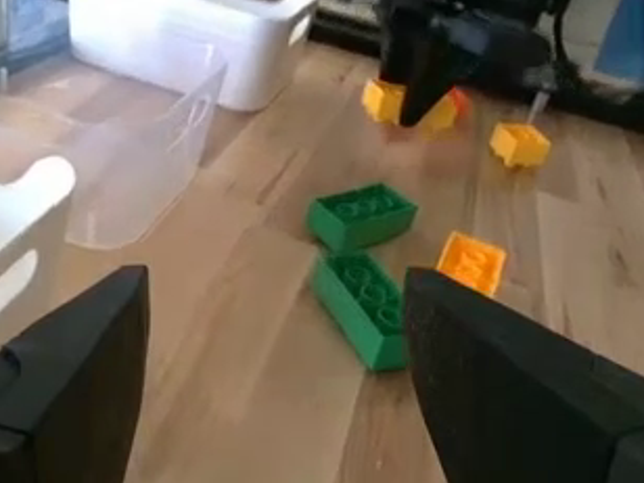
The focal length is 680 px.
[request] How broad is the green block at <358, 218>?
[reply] Approx. 3.6 centimeters
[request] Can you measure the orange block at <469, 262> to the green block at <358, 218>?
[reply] Approx. 6.7 centimeters
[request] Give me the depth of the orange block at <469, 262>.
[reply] Approx. 37.3 centimeters
